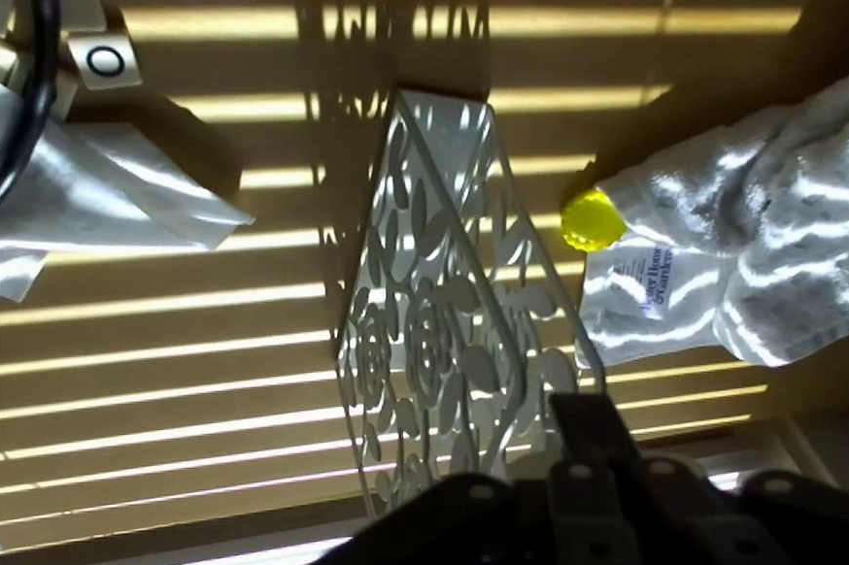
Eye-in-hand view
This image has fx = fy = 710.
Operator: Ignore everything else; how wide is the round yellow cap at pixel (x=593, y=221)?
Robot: About 2.8 cm.
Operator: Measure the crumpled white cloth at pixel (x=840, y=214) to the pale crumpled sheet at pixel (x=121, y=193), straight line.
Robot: About 31.1 cm.
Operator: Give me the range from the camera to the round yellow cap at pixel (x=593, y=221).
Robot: About 34.1 cm.
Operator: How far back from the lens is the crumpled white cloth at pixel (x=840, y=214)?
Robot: About 33.2 cm.
